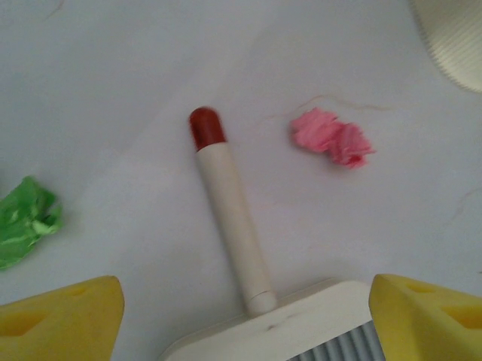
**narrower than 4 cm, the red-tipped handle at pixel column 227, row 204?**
Yes.

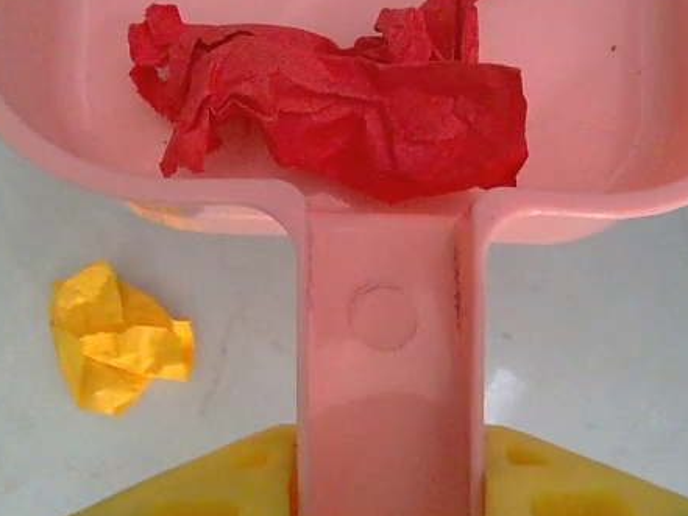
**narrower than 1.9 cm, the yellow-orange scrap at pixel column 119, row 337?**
No.

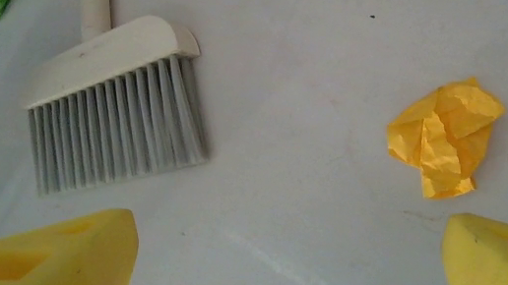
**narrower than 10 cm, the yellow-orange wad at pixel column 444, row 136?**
Yes.

